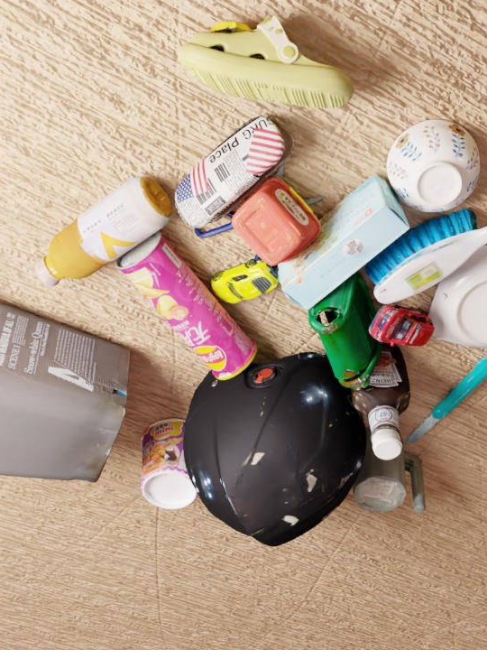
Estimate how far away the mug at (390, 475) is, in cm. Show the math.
Edges: (353, 489), (424, 489)
Real size ≈ 10.9 cm
Size in the image = 424 − 353 = 71 px
Focal length ≈ 830 px
Depth = focal length × real size ÷ size in the image = 830 × 10.9 ÷ 71 = 127.4 cm
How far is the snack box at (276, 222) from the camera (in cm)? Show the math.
Edges: (250, 195), (304, 249)
Real size ≈ 9.1 cm
Size in the image = √((304 − 250)² + (249 − 195)²) = 76 px
Depth = focal length × real size ÷ size in the image = 830 × 9.1 ÷ 76 = 99.4 cm
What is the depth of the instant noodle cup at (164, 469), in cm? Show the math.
Edges: (157, 421), (173, 509)
Real size ≈ 13.4 cm
Size in the image = √((173 − 157)² + (509 − 421)²) = 89 px
Depth = focal length × real size ÷ size in the image = 830 × 13.4 ÷ 89 = 125.0 cm
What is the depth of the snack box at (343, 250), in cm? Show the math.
Edges: (281, 290), (396, 197)
Real size ≈ 18.2 cm
Size in the image = √((396 − 281)² + (290 − 197)²) = 148 px
Depth = focal length × real size ÷ size in the image = 830 × 18.2 ÷ 148 = 102.1 cm
